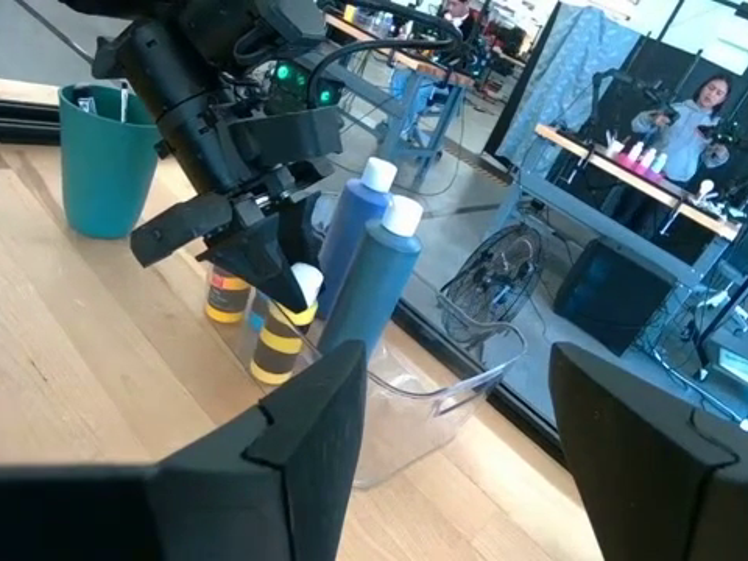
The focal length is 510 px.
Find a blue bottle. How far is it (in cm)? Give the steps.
Position in the image: (390, 248)
Edge pixels: (350, 269), (401, 290)
Size in the image = sqrt((401 - 350)^2 + (290 - 269)^2) = 55 px
Physical size: about 4.5 cm
Depth = focal length * physical size / size in the image = 510 * 4.5 / 55 = 41.7 cm
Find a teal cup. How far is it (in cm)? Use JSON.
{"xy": [109, 147], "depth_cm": 42.5}
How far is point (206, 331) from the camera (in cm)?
43.0
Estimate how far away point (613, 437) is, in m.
0.079
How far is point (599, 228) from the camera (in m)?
2.856
